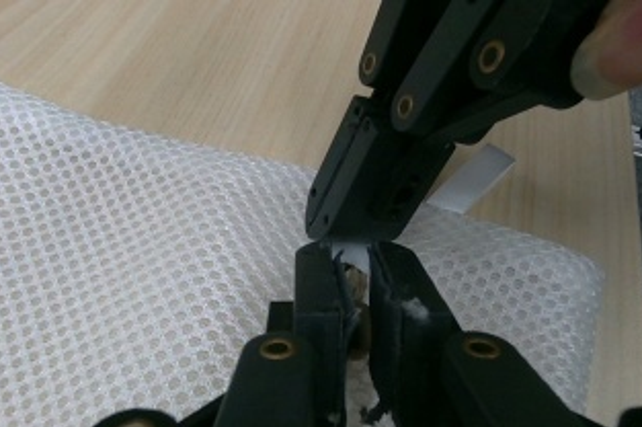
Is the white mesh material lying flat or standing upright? Lying flat
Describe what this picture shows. Two black grippers meet above a white mesh item with a pale strip sticking out from it, on a light wood-grain surface, with part of a person's finger at the upper right.
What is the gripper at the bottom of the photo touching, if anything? Another black gripper's tip
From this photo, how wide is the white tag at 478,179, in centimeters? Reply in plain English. The white tag at 478,179 measures 1 centimeter across.
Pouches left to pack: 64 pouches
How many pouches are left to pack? 64 pouches
